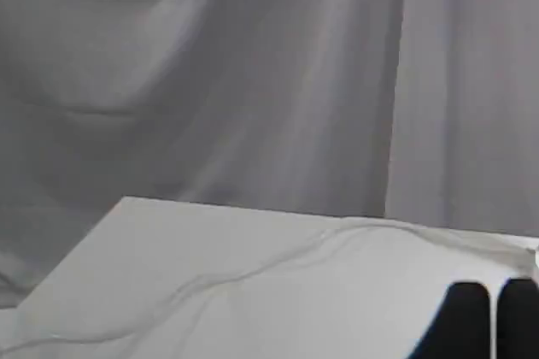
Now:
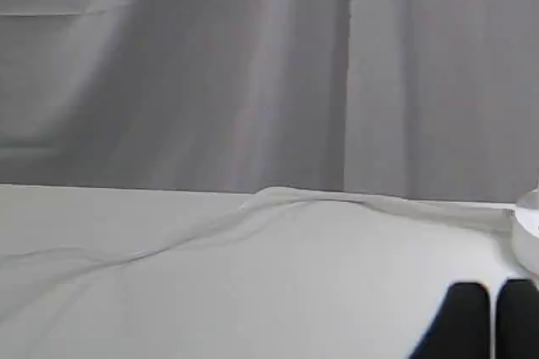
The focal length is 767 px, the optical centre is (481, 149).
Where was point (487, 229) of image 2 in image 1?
[513, 263]
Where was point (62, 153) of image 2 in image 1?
[141, 120]
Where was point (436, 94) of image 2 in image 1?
[475, 91]
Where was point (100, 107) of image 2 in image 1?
[176, 82]
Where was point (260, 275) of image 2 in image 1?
[335, 298]
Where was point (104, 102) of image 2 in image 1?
[180, 78]
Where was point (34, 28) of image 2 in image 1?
[120, 9]
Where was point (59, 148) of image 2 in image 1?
[138, 115]
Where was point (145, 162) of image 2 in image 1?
[214, 133]
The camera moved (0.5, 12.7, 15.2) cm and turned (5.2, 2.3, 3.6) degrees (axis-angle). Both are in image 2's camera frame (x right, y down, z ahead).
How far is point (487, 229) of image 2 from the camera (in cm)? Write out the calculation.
Match in image 1: (513, 263)
Lens distortion: small
Corrected for the turn = (513, 263) rotated by (-5.2, -2.3, -3.6) degrees = (492, 334)
Disparity in y = 334 − 229 = 105 px
Pixels from centre = 334 − 149 = 185 px
Depth = (focal length × move down − pixels from centre × move ahead) / disparity = (767 × 12.7 − 185 × 15.2) / 105 = (9740.9 − 2812) / 105 = 6928.9 / 105 = 66.0 cm
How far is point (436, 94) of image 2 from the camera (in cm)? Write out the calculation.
Match in image 1: (475, 91)
Lens distortion: small
Corrected for the turn = (475, 91) rotated by (-5.2, -2.3, -3.6) degrees = (443, 162)
Disparity in y = 162 − 94 = 68 px
Pixels from centre = 162 − 149 = 13 px
Depth = (focal length × move down − pixels from centre × move ahead) / disparity = (767 × 12.7 − 13 × 15.2) / 68 = (9740.9 − 197.6) / 68 = 9543.3 / 68 = 140.3 cm
